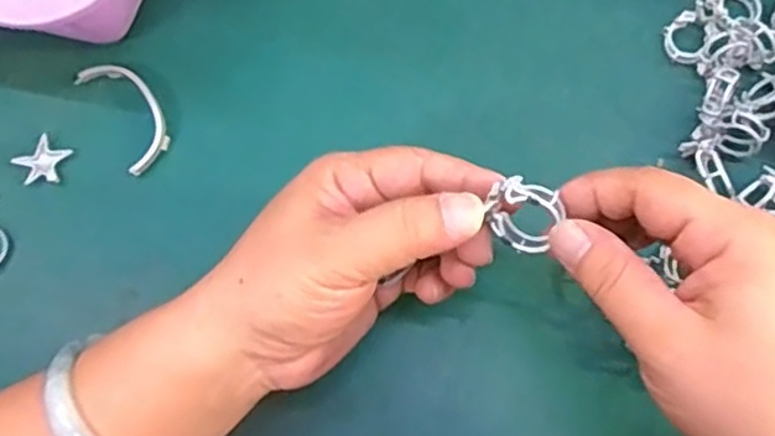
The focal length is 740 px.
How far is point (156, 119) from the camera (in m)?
0.370
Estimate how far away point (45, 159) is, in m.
0.359
